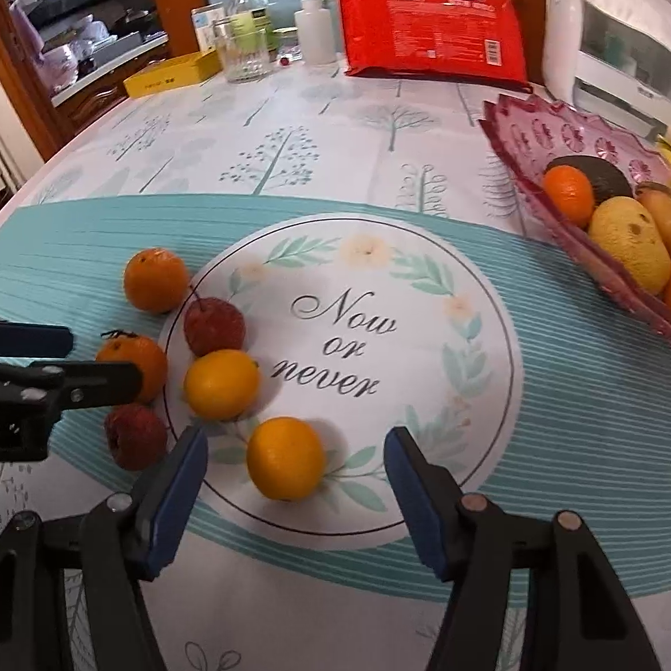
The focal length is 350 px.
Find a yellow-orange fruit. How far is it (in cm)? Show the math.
Pixel: (221, 383)
Endpoints: (183, 382), (260, 388)
Size in pixels = √((260 − 183)² + (388 − 382)²) = 77 px
Actual size ≈ 3.6 cm
Depth = focal length × actual size ÷ size in pixels = 350 × 3.6 ÷ 77 = 16.4 cm
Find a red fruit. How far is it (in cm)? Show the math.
Pixel: (214, 326)
Endpoints: (183, 330), (244, 319)
Size in pixels = √((244 − 183)² + (330 − 319)²) = 62 px
Actual size ≈ 3.2 cm
Depth = focal length × actual size ÷ size in pixels = 350 × 3.2 ÷ 62 = 18.1 cm
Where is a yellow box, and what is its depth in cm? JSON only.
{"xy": [172, 76], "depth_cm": 48.0}
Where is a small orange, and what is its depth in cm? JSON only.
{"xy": [286, 458], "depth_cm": 12.9}
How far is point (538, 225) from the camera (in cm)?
20.9
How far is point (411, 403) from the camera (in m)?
0.160
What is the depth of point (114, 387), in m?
0.133
